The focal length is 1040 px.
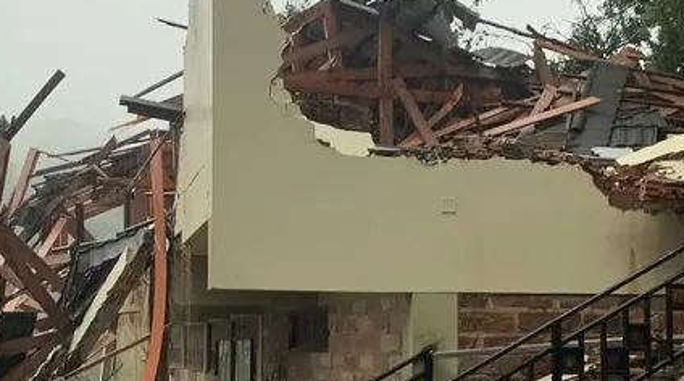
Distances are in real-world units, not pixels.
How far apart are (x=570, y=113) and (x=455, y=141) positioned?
285cm

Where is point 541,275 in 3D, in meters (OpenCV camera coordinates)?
(1.67, 0.71, 8.69)

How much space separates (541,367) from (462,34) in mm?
7729

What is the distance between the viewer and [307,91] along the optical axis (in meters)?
12.7

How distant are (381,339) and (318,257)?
3.81 feet

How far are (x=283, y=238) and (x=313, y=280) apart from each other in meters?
0.42

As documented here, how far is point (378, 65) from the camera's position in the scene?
44.0 feet

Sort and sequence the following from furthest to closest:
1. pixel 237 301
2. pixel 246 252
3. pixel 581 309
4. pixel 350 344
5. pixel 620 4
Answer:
pixel 620 4 > pixel 237 301 > pixel 350 344 > pixel 246 252 > pixel 581 309

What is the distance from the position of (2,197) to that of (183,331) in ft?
20.3

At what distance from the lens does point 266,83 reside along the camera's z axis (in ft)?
28.0

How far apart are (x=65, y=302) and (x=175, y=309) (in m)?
1.42

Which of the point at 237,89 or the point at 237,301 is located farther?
the point at 237,301

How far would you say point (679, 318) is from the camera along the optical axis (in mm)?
9224

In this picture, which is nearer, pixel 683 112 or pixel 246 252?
pixel 246 252

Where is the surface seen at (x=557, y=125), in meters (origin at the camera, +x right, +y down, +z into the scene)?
(2.71, -0.82, 13.06)

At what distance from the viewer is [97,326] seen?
12.1 meters

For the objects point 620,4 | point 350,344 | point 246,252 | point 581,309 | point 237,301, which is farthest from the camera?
point 620,4

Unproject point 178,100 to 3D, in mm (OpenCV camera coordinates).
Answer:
(-2128, -1163, 13516)

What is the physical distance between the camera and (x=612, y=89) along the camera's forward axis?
1312 centimetres

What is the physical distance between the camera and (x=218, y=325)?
15.5 m

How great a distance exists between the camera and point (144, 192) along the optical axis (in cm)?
1597

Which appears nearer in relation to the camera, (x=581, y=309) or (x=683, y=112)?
(x=581, y=309)

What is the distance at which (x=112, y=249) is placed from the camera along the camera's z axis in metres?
13.3
